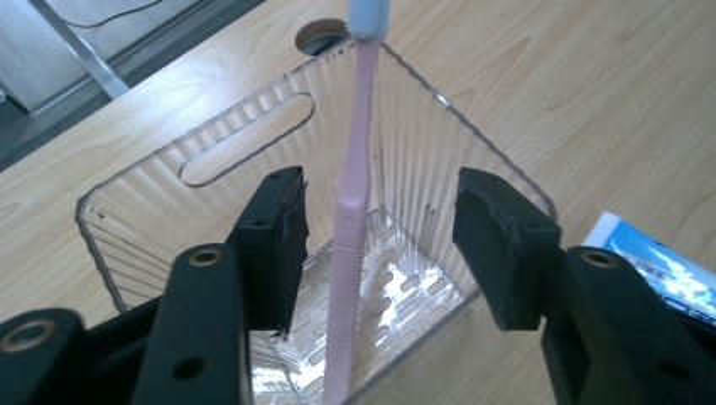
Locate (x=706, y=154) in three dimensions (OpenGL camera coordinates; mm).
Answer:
(209, 29, -219)

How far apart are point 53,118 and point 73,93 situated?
4.35 inches

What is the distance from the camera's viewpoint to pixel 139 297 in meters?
0.102

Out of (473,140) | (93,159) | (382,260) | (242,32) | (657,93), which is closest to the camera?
(473,140)

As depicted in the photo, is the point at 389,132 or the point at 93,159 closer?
the point at 389,132

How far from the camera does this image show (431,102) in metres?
0.120

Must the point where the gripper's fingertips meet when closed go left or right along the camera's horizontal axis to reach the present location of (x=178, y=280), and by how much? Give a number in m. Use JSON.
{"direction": "left", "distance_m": 0.043}

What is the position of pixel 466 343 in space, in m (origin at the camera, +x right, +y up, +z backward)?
(0.054, -0.071, -0.183)

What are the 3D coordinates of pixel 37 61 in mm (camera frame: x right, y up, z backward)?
(-1144, 505, -1301)

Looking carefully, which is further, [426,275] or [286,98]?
[426,275]

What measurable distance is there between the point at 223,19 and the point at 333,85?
144.2 centimetres

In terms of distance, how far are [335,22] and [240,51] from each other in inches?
3.38

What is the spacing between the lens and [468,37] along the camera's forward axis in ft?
0.947

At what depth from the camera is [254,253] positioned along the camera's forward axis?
3.09 inches

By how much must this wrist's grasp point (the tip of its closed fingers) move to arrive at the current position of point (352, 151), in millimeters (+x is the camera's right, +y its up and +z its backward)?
(-12, 21, -24)

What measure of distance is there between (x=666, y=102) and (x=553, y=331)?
0.824 ft

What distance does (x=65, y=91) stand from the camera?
47.69 inches

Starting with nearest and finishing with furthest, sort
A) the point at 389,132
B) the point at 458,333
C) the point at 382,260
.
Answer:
the point at 389,132
the point at 458,333
the point at 382,260

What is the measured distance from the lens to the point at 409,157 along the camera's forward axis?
0.158 meters

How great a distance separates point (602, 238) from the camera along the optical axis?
19.0cm

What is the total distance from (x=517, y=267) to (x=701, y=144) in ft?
0.767

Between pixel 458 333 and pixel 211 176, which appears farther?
pixel 458 333

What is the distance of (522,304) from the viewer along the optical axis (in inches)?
3.17

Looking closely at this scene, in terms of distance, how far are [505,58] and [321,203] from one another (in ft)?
0.626

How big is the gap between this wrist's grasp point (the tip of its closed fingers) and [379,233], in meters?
0.105

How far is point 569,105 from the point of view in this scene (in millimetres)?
247

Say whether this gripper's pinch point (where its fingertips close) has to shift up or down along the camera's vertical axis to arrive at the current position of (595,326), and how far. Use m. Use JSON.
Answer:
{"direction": "down", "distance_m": 0.018}
